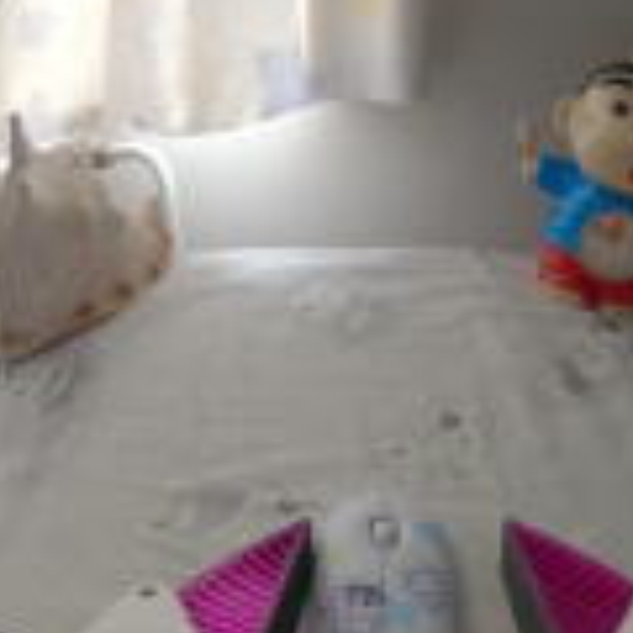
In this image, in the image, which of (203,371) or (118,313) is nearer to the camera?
(203,371)

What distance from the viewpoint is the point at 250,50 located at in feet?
1.48

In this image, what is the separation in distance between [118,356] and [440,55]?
21.14 inches

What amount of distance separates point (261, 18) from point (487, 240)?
0.47 m

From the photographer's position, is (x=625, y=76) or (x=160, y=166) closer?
(x=625, y=76)

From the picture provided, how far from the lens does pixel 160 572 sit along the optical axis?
185 mm

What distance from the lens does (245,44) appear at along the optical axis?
44.6 centimetres

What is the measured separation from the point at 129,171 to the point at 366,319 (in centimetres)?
48.6

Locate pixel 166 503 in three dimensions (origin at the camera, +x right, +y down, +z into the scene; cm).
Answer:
(-8.3, 9.4, 21.9)

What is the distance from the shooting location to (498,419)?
0.839 ft

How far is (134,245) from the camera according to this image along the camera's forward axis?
410 mm

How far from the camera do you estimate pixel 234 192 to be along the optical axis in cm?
69.2

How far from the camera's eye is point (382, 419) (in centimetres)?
26.4

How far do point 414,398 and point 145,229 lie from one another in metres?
0.31

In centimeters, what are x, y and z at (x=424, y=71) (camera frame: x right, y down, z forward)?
(11.5, -30.0, 49.2)

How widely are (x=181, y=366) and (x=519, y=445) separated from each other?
0.23 meters

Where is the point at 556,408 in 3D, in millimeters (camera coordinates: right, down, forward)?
(149, 57, 258)

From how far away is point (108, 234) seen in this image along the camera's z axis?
37.1 centimetres

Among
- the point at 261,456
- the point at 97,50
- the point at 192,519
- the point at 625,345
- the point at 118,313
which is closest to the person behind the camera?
the point at 192,519

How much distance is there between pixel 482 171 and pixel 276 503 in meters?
0.57

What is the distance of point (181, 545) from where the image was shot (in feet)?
0.65

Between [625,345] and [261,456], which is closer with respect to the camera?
[261,456]

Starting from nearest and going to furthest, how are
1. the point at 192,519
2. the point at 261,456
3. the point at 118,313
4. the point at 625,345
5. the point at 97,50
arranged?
1. the point at 192,519
2. the point at 261,456
3. the point at 625,345
4. the point at 118,313
5. the point at 97,50
